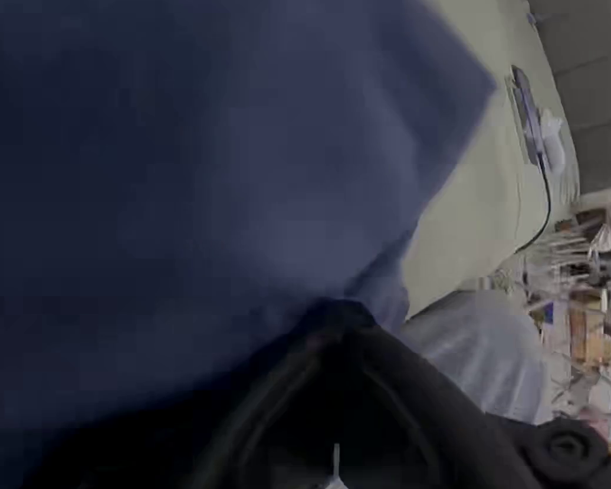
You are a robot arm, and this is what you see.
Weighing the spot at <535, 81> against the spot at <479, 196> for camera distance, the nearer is the spot at <479, 196>.
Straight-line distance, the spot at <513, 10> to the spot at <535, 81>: 18.0 centimeters.
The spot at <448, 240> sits 25.8 centimeters from the camera.
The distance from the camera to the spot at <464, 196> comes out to 27.4 centimeters.
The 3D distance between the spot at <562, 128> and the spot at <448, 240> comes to 63.6 centimeters.
